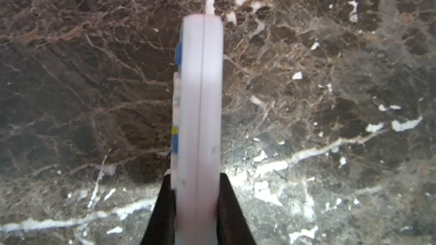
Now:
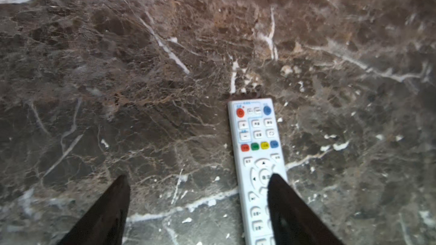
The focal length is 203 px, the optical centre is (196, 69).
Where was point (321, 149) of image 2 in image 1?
[368, 128]
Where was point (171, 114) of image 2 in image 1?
[84, 62]
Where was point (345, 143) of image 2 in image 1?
[417, 119]
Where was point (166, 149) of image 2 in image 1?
[76, 122]
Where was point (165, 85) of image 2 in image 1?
[71, 5]
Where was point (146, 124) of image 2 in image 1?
[35, 79]
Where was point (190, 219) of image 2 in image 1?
[120, 229]
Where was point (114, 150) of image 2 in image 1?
out of view
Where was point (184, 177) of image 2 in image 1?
[110, 168]
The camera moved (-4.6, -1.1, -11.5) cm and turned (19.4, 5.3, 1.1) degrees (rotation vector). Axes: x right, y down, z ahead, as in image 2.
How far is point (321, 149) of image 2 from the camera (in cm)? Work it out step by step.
Match in image 1: (368, 128)
Lens distortion: small, but non-square pixels can throw off triangulation
Estimated depth ~ 23.6 cm
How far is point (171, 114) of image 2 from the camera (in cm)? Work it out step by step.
Match in image 1: (84, 62)
Lens distortion: small
Without the rotation = (84, 62) rotated by (-19.4, -5.3, -1.1) degrees = (52, 137)
Parallax in x = 52 - 171 = -119 px
Pixels from centre = 52 - 196 = -144 px
Depth = (focal length * move right - pixels from centre * move ahead) / parallax = (203 * (-4.6) - (-144) * (-11.5)) / (-119) = (-933.8 - 1656) / (-119) = -2589.8 / (-119) = 21.8 cm
